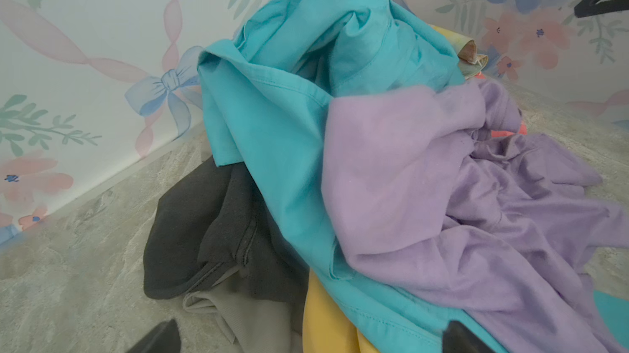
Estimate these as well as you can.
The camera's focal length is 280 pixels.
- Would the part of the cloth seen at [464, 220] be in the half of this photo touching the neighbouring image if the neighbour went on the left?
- no
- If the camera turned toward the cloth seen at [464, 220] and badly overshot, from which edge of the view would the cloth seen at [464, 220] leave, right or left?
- left
